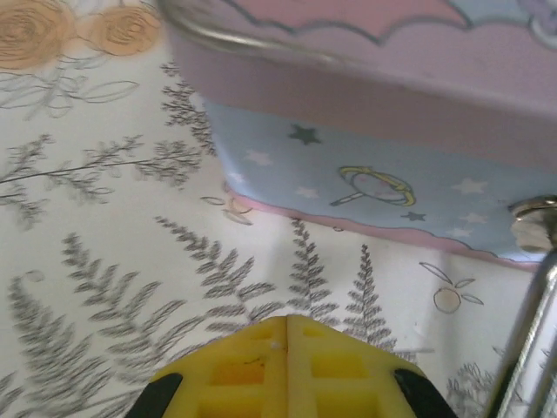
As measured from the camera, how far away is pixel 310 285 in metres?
0.11

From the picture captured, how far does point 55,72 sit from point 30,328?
0.09 meters

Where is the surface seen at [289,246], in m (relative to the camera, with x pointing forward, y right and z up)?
(0.111, 0.003, -0.012)

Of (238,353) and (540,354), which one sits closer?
(238,353)

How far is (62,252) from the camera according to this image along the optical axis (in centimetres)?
10.7

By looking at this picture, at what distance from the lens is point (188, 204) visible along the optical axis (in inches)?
4.50

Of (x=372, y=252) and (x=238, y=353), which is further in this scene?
(x=372, y=252)

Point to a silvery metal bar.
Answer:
(526, 331)

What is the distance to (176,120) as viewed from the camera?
125mm

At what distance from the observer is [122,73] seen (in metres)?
0.13

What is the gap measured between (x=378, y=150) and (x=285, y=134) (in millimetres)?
18

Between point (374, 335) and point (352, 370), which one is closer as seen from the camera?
point (352, 370)

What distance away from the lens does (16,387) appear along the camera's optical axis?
3.72 inches

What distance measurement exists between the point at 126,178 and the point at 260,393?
0.288 ft

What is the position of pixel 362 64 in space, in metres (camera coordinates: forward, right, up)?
(0.046, 0.011, 0.020)

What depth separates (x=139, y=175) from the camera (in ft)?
0.38

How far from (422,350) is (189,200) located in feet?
0.29

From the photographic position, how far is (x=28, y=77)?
128 millimetres
